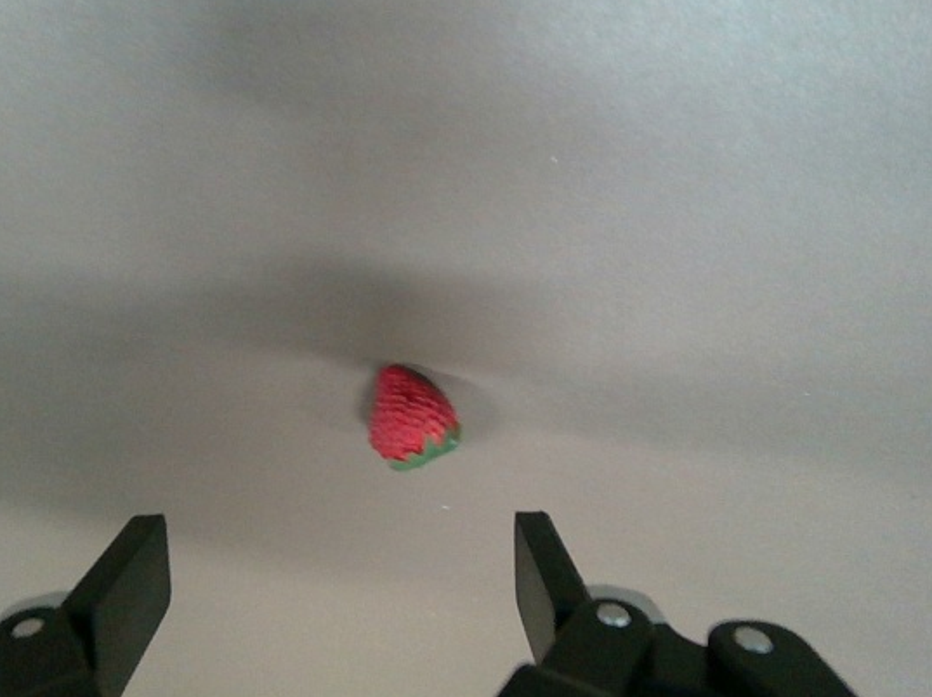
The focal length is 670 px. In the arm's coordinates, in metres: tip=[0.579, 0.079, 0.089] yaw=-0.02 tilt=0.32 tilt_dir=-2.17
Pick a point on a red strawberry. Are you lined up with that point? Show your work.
Red strawberry: at (413, 423)
Going straight down, the gripper lands at: (400, 353)
Gap right in the picture ≈ 0.008 m
Gap up in the picture ≈ -0.017 m
Picture right, in the arm's axes = (cos(yaw), sin(yaw)) = (cos(-0.02), sin(-0.02)) = (1.000, -0.020)
Picture up, in the arm's axes = (-sin(yaw), cos(yaw)) = (0.020, 1.000)
Move = gap right · picture right + gap up · picture up = 0.008 · (1.000, -0.020) + (-0.017) · (0.020, 1.000) = (0.008, -0.017) m
Target = tip + move = (0.579, 0.079) + (0.008, -0.017) = (0.587, 0.062) m
Length of the move = √(0.008² + (-0.017)²) = 0.019 m
Lined up (within 0.02 m)? 0.019 < 0.02, so yes
